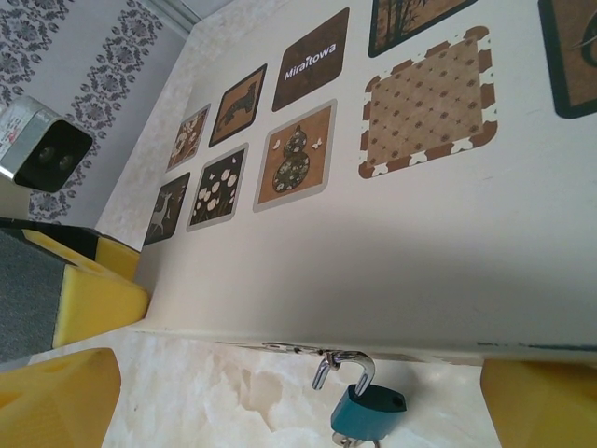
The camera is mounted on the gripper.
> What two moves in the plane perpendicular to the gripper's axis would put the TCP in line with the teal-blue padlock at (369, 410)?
Right: 1.1 inches; down: 2.2 inches.
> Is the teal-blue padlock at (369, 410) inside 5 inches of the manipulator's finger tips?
Yes.
